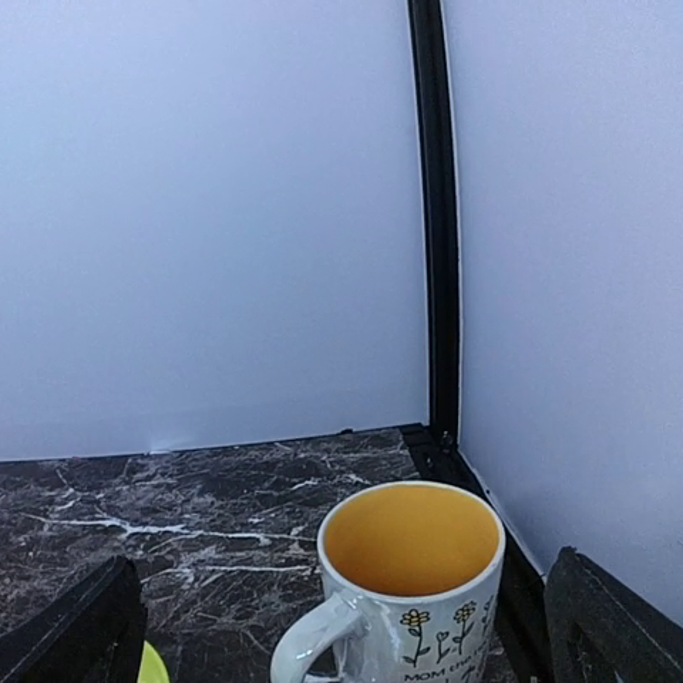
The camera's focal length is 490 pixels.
Question: Which horizontal direction does the mug at <410, 551> take toward the marble at <214, 525> in this image, right or left?
Answer: left

Question: Taking the marble at <214, 525> as the reference, is the mug at <410, 551> closer or farther from the camera's point of view?
Answer: closer

